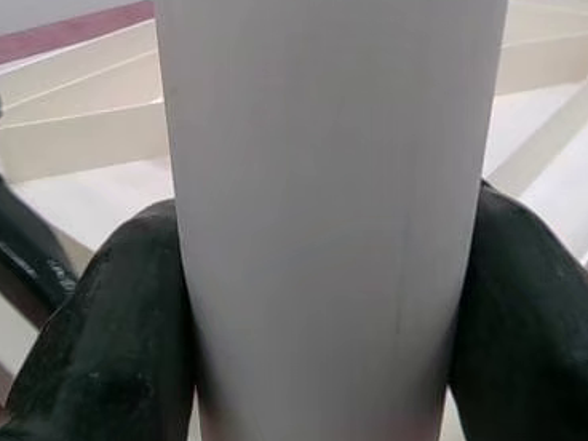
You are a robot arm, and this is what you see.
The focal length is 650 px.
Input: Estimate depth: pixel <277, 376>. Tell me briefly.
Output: I'd estimate 7.4 centimeters.
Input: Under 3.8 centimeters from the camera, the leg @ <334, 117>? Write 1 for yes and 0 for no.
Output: 0
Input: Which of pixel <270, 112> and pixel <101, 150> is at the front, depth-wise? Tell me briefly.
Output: pixel <270, 112>
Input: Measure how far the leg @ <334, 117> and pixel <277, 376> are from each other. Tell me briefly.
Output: I'd say 3.1 centimeters.
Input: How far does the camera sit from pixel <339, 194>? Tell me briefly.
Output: Around 6.2 centimeters.
